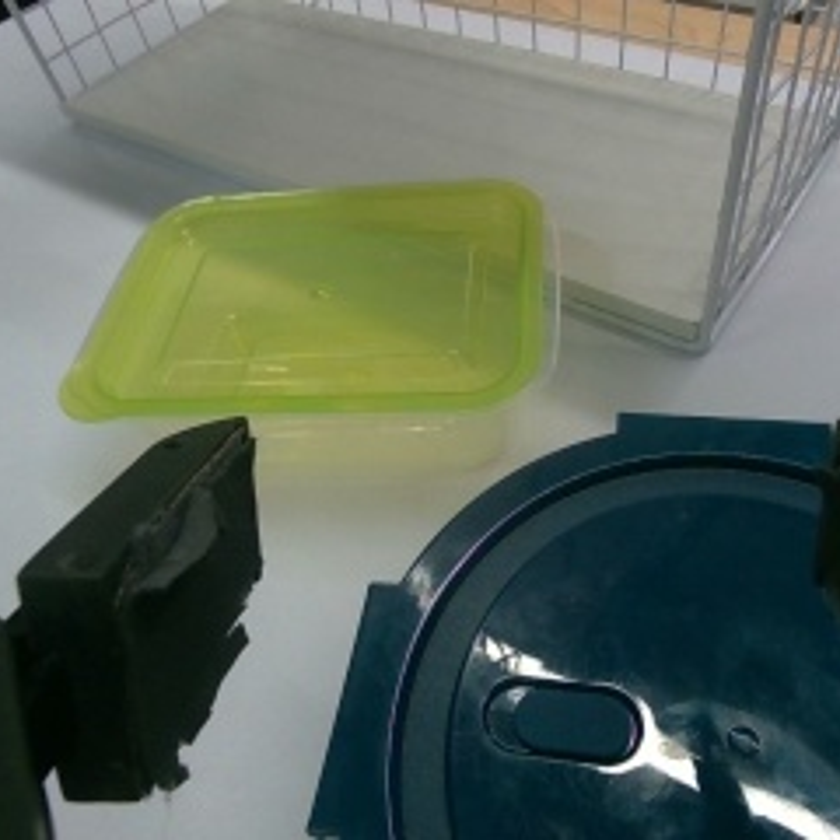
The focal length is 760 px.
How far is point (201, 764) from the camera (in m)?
0.216
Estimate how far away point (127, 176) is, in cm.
40.8
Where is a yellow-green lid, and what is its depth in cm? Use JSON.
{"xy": [320, 302], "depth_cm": 26.5}
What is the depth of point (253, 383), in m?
0.240
